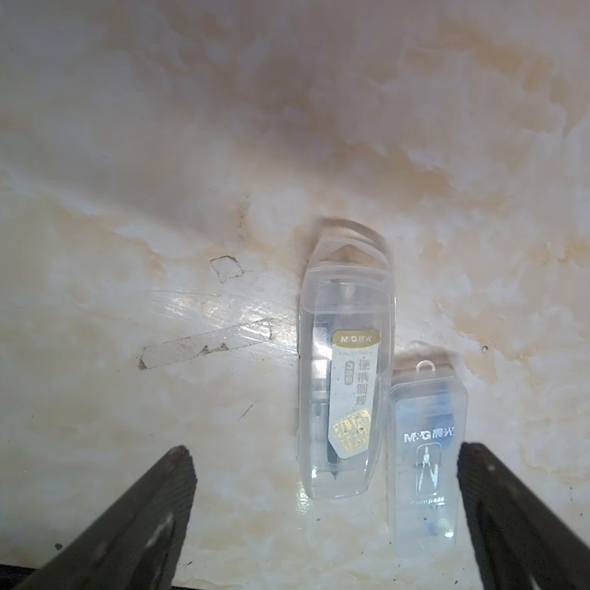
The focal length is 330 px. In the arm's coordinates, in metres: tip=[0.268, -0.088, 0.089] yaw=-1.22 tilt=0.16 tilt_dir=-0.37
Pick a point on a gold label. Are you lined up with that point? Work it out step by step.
Gold label: pixel (345, 392)
Where the gripper would land: (306, 349)
Offset right in the image: about 0.018 m
Offset up in the image: about -0.023 m
Image right, in the arm's axes = (cos(yaw), sin(yaw)) = (cos(-1.22), sin(-1.22)) = (0.344, -0.939)
Image up, in the arm's axes = (-sin(yaw), cos(yaw)) = (0.939, 0.344)
Move = offset right * image right + offset up * image up = 0.018 * (0.344, -0.939) + (-0.023) * (0.939, 0.344) = (-0.015, -0.025) m
Target = tip + move = (0.268, -0.088) + (-0.015, -0.025) = (0.253, -0.113) m
Length of the move = sqrt((-0.015)^2 + (-0.025)^2) = 0.029 m
Lined up (within 0.02 m)? 0.029 >= 0.02, so no
